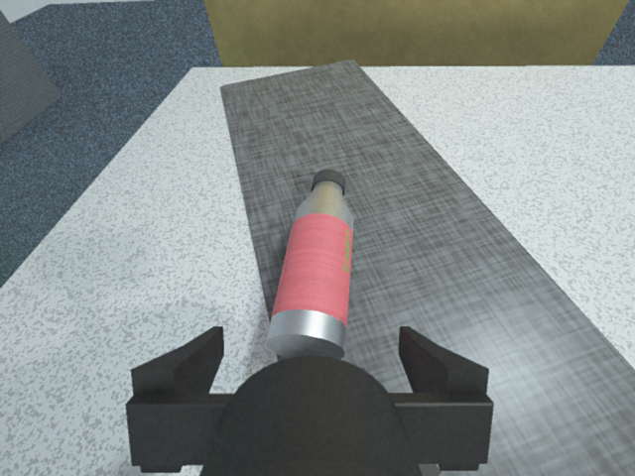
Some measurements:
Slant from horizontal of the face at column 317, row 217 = 4 deg
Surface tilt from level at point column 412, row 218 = 0 deg
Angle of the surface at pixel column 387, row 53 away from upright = 0 deg
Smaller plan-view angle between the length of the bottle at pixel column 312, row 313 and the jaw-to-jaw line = 83 deg
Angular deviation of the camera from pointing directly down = 39 deg
